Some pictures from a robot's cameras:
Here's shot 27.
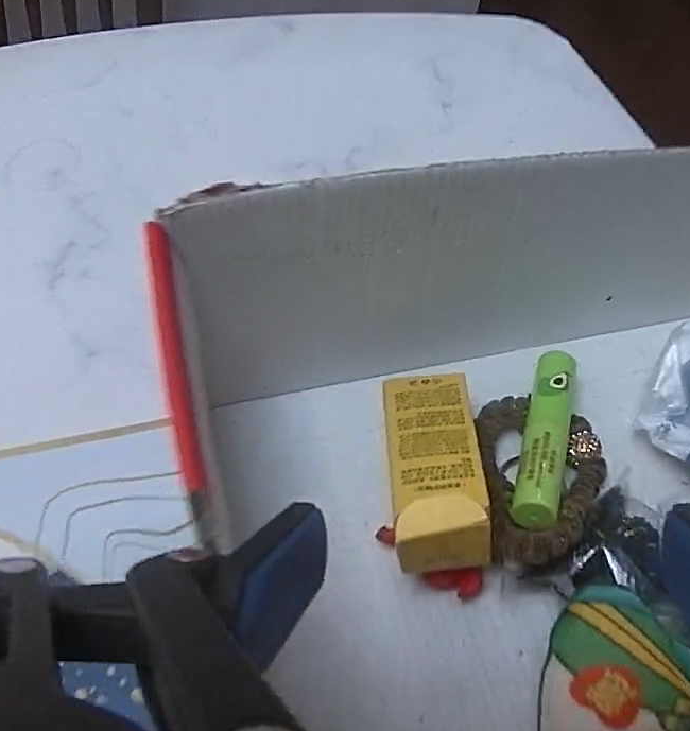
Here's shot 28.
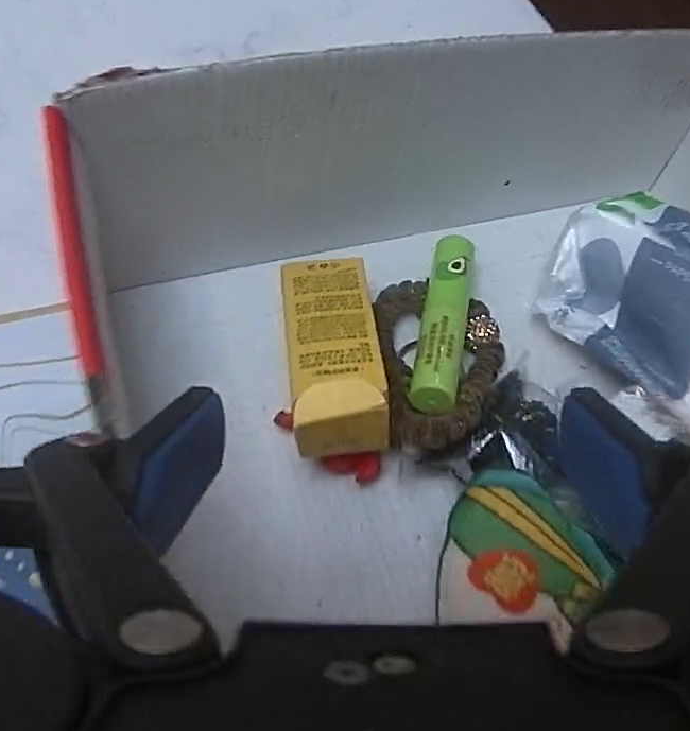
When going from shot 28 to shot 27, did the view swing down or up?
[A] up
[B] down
A
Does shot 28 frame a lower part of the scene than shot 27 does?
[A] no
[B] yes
B
